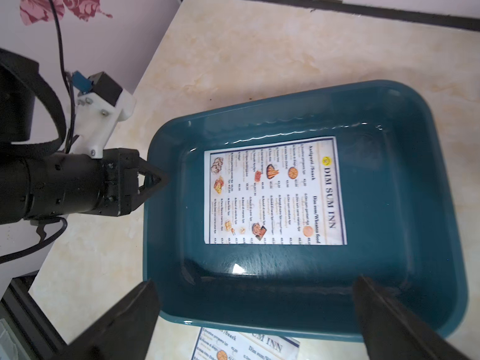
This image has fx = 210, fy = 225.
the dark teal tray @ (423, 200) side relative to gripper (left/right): Right.
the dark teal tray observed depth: 24.0 cm.
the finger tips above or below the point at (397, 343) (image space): Above.
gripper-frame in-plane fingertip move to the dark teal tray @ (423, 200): 19.1 cm to the right, 4.6 cm down.
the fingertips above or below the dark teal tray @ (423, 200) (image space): Below.
